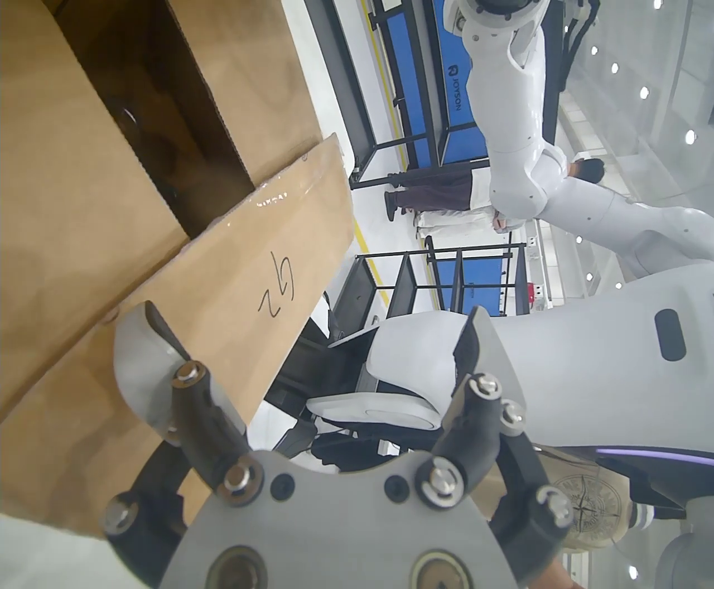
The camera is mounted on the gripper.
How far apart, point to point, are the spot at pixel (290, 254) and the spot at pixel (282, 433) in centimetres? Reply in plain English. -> They're about 76.3 cm apart.
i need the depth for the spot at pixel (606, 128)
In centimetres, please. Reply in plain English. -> Depth: 370.7 cm.
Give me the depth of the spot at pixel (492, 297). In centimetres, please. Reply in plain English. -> Maybe 348.9 cm.
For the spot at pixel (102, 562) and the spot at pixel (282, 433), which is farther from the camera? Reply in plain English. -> The spot at pixel (282, 433) is further.
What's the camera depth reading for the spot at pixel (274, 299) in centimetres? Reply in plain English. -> 19.4 cm from the camera.
